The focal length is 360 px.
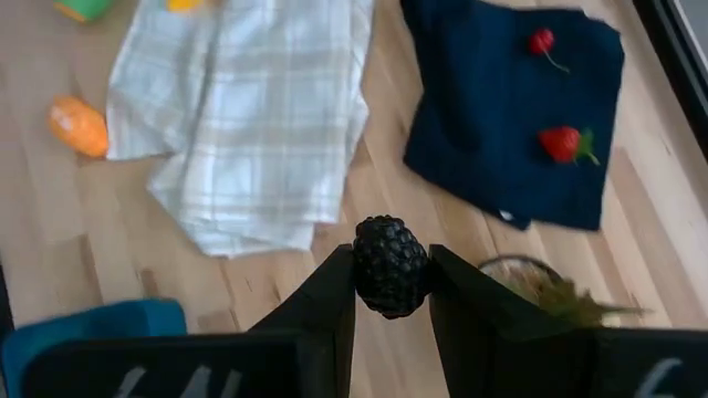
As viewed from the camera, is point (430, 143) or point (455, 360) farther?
point (430, 143)

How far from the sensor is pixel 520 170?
1.143 ft

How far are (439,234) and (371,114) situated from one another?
143 millimetres

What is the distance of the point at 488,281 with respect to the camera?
7.9 cm

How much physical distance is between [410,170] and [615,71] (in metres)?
0.233

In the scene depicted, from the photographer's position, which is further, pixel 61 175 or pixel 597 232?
pixel 61 175

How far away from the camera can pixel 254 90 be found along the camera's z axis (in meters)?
0.366

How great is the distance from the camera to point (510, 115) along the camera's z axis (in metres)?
0.358

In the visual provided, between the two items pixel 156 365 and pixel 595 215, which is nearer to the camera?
pixel 156 365

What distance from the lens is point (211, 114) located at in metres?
0.360

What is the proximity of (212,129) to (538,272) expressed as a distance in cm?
33.0

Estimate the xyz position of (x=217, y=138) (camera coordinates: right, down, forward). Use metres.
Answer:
(-0.144, -0.060, 0.359)

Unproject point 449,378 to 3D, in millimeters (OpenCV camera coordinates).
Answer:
(21, 42, 84)

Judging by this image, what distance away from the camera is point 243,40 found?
371 millimetres

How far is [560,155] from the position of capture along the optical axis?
0.339 meters

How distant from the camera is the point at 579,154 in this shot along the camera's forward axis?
1.103 feet

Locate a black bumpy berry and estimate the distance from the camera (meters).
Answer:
(389, 265), 0.094 meters

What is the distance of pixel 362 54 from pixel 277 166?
14.4 centimetres
